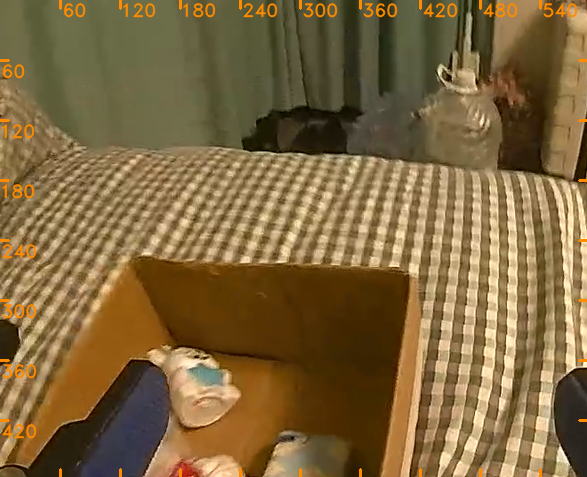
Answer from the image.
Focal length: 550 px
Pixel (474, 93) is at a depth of 154.4 centimeters.
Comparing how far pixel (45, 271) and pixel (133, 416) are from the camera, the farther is pixel (45, 271).
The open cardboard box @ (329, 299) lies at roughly 38.6 centimeters from the camera.
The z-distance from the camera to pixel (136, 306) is 42.1 centimeters.
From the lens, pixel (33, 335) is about 49.1 centimeters away.
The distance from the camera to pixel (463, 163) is 154.8 centimeters.
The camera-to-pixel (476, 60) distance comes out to 196.7 centimeters.
